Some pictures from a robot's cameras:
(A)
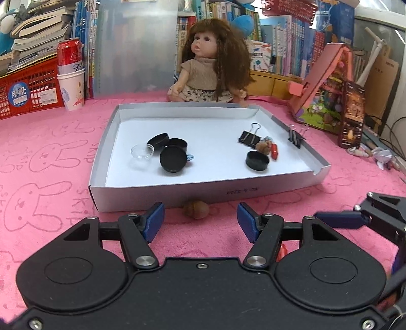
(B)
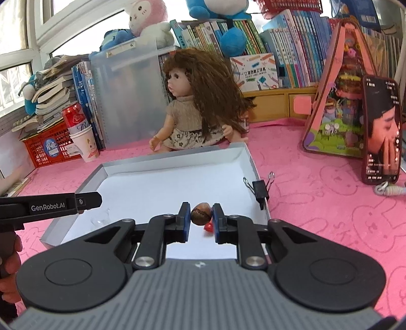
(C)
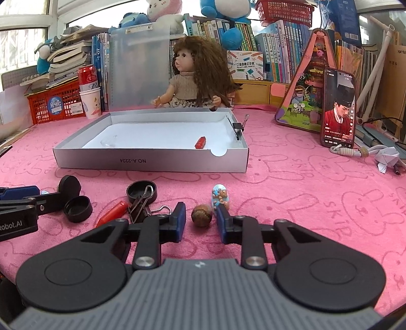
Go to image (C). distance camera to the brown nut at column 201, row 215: 160 millimeters
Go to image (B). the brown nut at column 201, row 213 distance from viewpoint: 131 millimeters
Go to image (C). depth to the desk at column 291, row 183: 224 millimeters
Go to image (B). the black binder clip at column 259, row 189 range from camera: 215 millimeters
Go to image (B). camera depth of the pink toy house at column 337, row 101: 258 millimeters
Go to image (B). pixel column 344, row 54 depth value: 202 millimeters
